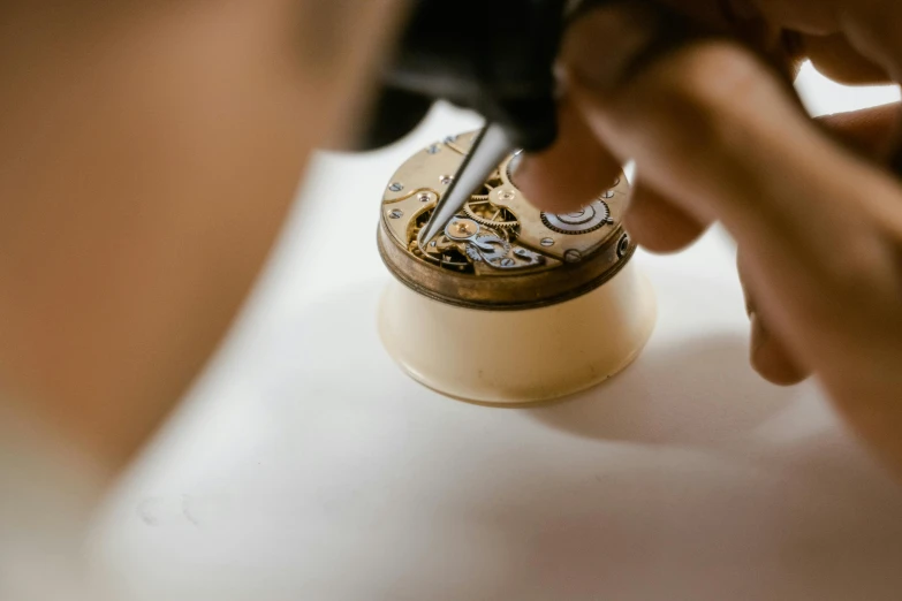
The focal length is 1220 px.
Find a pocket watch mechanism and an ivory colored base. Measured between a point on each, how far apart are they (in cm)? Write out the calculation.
Pocket watch mechanism: at (497, 236), depth ≈ 20.8 cm
Ivory colored base: at (520, 341), depth ≈ 20.8 cm
Gap across the image ≈ 1.8 cm
Depth gap = 20.8 - 20.8 = 0.0 cm
Total distance = √(gap across the image² + depth gap²) = √(1.8² + 0.0²) = 1.8 cm
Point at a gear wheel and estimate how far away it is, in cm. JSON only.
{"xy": [578, 219], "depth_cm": 21.0}
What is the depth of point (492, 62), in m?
0.138
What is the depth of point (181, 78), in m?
0.117
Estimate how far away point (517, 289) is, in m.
0.202
